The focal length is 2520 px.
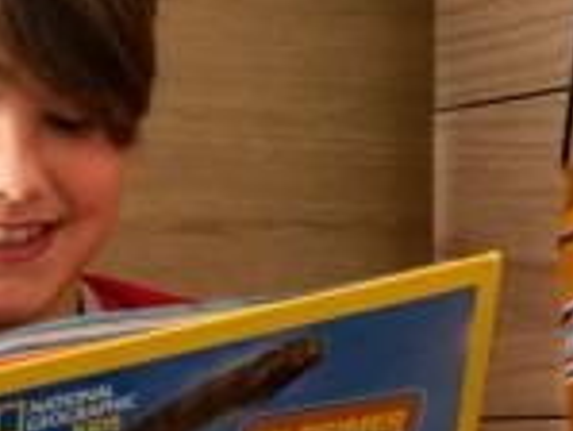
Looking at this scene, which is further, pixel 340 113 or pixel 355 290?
pixel 340 113

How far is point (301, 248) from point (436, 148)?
0.12 metres

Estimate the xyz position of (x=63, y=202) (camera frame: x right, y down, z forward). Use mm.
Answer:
(-98, -6, 1110)

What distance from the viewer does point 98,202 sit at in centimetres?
112

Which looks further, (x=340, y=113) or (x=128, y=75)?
(x=340, y=113)

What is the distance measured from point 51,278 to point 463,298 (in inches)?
8.0

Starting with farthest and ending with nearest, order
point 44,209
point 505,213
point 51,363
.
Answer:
point 505,213, point 44,209, point 51,363

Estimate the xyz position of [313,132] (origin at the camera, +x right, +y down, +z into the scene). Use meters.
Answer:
(0.02, -0.05, 1.63)

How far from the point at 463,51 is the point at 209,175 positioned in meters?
0.18

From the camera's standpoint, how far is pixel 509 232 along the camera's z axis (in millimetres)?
1478

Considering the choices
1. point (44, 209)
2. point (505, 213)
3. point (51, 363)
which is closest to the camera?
point (51, 363)

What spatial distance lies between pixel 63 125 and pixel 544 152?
0.41m

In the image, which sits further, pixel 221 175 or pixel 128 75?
pixel 221 175

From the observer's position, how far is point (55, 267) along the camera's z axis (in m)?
1.13

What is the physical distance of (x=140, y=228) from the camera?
1.56 m

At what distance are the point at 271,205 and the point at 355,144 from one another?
0.26ft

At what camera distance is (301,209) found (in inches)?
64.0

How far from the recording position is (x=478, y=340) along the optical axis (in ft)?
3.42

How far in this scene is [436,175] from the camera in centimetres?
156

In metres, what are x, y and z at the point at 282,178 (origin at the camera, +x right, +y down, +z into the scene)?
(0.00, -0.02, 1.62)

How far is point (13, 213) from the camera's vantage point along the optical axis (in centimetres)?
110

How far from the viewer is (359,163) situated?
165 cm

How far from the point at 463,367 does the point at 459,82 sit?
1.69 ft
